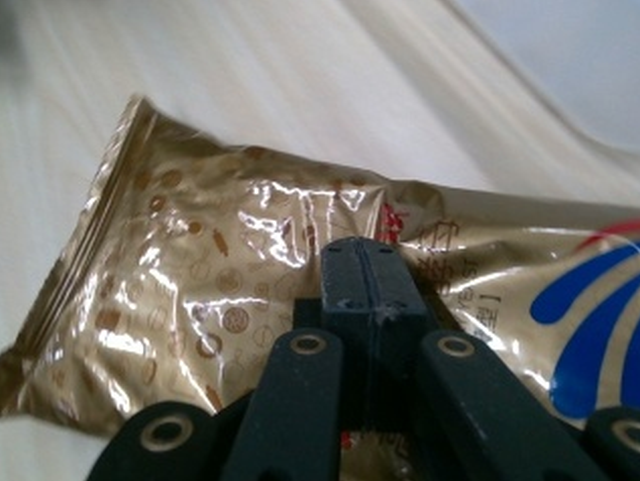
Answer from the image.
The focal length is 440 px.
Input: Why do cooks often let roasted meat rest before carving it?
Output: Resting lets the juices settle back into the meat, so less runs out when it is cut.
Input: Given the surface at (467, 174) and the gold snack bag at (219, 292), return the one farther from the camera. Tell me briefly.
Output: The surface at (467, 174), I'd say.
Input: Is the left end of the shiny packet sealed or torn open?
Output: Sealed.
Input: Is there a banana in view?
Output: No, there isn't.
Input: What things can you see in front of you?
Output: I can see a shiny gold packet with blue markings on a pale surface, along with my dark gripper fingers.
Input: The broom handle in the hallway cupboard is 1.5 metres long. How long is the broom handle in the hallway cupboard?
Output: The broom handle is 1.5 metres long.
